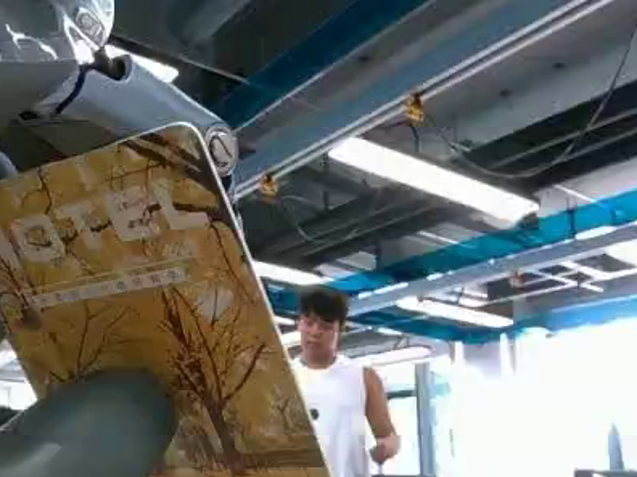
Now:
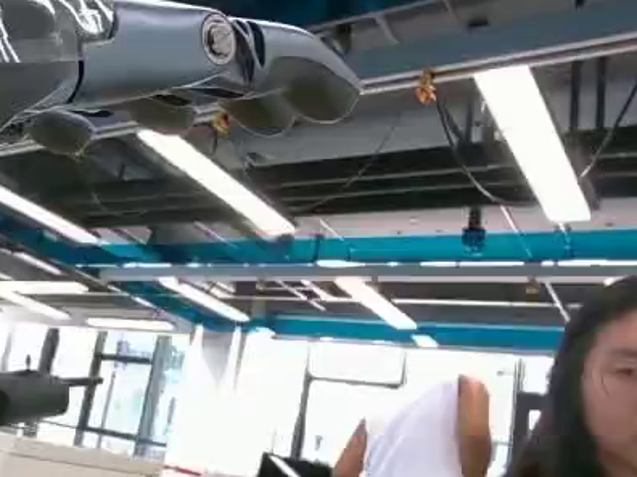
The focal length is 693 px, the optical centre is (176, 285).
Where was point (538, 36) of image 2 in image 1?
out of view
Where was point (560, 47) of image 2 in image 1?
out of view
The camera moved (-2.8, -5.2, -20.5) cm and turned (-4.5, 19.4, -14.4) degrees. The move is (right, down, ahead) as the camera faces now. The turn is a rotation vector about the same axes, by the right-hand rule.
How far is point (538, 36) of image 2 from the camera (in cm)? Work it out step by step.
Match in image 1: out of view, so can't triangulate
Depth ~ 235.3 cm
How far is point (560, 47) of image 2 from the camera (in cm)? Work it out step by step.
Match in image 1: out of view, so can't triangulate
Depth ~ 229.5 cm
